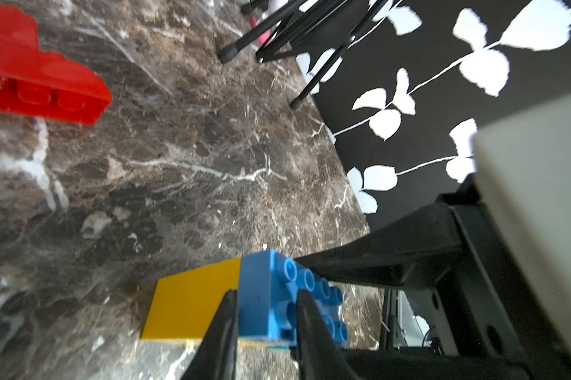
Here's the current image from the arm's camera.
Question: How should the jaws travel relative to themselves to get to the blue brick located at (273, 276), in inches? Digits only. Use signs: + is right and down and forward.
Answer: 0.2, -0.5, 0.0

